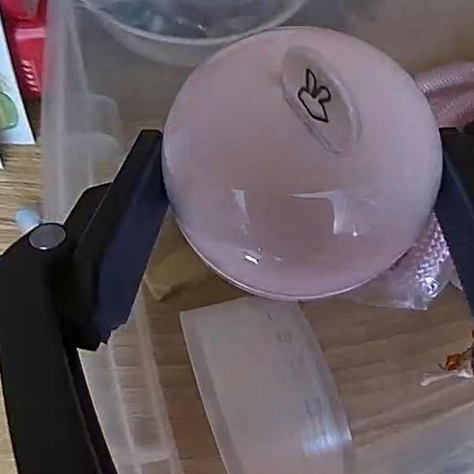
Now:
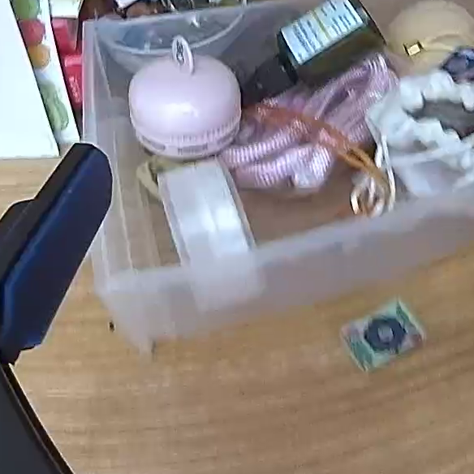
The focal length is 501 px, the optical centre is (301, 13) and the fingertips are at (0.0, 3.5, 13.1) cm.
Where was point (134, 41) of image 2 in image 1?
[133, 13]
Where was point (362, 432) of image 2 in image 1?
out of view
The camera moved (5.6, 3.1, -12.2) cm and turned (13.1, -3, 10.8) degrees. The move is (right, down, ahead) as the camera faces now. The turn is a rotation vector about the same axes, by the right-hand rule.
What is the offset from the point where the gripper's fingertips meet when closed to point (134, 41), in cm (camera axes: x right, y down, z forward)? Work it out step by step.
Match in image 1: (133, 13)
Lens distortion: small
With the camera's turn undone = (133, 13) rotated by (-13.1, 3, -10.8) degrees = (171, 158)
Shift in y = 158 - 41 = 117 px
Pixels from centre = 158 - 13 = 145 px
Depth = (focal length × move down - pixels from centre × move ahead) / shift = (501 × 3.1 - 145 × (-12.2)) / 117 = (1553.1 - (-1769)) / 117 = 3322.1 / 117 = 28.4 cm
Right of the camera ≈ -9.9 cm
Down from the camera ≈ 1.7 cm
From the fingertips = (right, down, depth) - fingertips = (-9.9, 1.7, 28.4) - (0.0, 3.5, 13.1) = (-9.9, -1.8, 15.3) cm
Between the fingers? no
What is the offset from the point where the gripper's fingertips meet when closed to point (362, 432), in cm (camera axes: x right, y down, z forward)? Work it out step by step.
Match in image 1: out of view, so can't triangulate
Estimated depth ≈ 15.5 cm
Right of the camera ≈ 2.6 cm
Down from the camera ≈ 17.7 cm
From the fingertips = (right, down, depth) - fingertips = (2.6, 17.7, 15.5) - (0.0, 3.5, 13.1) = (2.6, 14.2, 2.4) cm
Between the fingers? no
